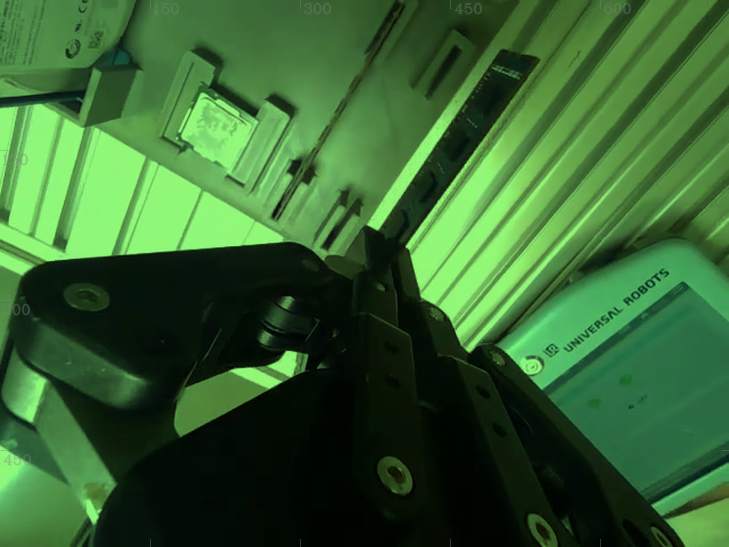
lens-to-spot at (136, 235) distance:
31.5 centimetres
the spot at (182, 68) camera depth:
24.8 centimetres
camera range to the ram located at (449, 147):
13.4 centimetres
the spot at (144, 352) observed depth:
7.1 centimetres
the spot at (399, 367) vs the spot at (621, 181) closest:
The spot at (399, 367)
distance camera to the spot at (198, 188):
29.6 centimetres
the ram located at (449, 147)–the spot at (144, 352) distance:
10.1 centimetres
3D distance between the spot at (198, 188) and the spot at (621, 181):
27.2 centimetres
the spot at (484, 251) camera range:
30.9 centimetres
